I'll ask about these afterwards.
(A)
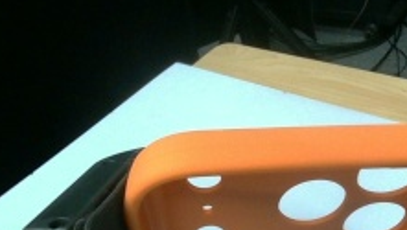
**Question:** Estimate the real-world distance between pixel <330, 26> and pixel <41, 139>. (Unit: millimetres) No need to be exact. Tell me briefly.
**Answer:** Around 1265 mm.

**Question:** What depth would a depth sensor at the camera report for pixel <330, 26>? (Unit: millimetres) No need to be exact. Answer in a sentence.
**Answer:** It's 1762 mm away.

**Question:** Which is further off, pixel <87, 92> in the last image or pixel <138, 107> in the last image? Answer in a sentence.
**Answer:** The farther one is pixel <87, 92> in the last image.

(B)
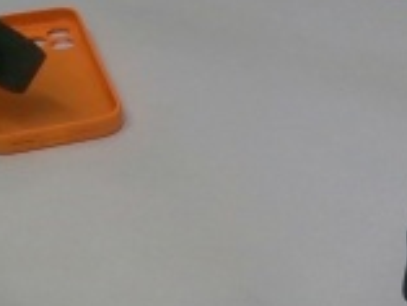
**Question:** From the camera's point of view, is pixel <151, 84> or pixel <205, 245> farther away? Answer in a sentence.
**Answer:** Pixel <151, 84> is further.

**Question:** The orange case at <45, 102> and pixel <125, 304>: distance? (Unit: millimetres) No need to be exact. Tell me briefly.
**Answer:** 152 mm

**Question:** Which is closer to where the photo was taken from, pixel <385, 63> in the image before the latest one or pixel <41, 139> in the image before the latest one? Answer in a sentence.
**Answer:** Pixel <41, 139> in the image before the latest one is nearer.

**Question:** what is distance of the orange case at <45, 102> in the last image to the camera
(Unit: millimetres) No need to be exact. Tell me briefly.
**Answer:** Close to 309 mm.

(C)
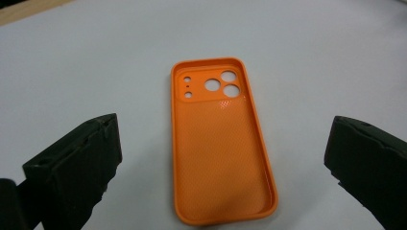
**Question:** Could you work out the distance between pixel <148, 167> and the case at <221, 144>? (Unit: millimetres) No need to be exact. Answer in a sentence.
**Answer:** They're about 65 mm apart.

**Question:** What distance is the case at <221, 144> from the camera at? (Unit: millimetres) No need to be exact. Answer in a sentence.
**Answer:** It's roughly 181 mm from the lens.

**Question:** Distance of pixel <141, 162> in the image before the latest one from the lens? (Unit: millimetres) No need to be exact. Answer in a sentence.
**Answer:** The camera is 267 mm from pixel <141, 162> in the image before the latest one.

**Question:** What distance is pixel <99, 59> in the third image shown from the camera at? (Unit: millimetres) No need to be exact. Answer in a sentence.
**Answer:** It's about 243 mm away.

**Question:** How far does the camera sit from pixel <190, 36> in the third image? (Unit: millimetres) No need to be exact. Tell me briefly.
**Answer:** Close to 259 mm.

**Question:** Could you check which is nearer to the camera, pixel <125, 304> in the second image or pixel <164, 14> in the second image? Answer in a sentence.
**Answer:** Pixel <125, 304> in the second image is closer.

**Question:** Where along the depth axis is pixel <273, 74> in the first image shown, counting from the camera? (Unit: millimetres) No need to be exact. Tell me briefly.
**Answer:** About 548 mm from the camera.

